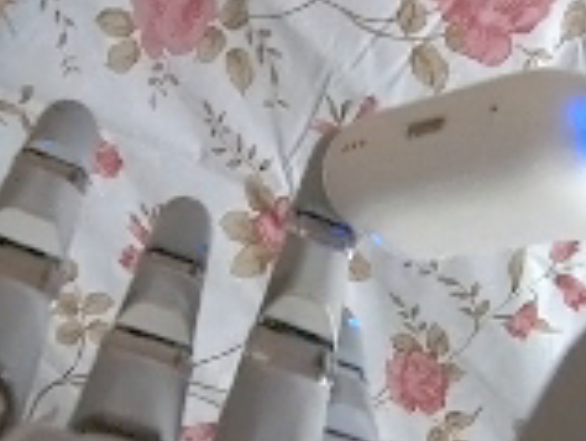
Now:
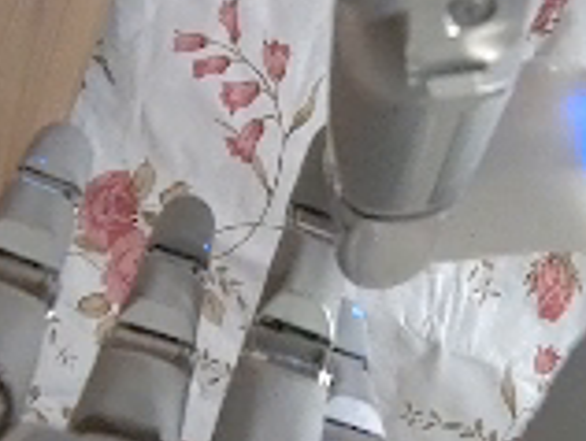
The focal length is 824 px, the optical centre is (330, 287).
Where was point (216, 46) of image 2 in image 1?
out of view
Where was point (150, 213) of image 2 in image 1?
out of view
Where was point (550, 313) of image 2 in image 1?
hidden
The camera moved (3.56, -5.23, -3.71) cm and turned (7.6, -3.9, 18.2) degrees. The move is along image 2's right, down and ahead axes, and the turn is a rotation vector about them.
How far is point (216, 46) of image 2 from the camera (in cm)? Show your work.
Same point in image 1: out of view, so can't triangulate
Estimated depth ≈ 53.4 cm
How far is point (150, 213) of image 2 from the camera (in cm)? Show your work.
Same point in image 1: out of view, so can't triangulate
Estimated depth ≈ 56.2 cm
